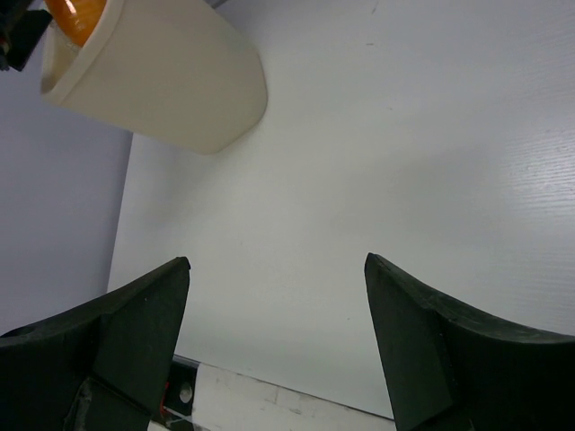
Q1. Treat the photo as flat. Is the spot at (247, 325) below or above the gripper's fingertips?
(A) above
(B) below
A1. (B) below

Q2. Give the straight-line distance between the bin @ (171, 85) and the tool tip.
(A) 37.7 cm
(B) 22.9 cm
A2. (A) 37.7 cm

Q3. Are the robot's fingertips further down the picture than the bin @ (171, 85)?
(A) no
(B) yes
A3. (B) yes

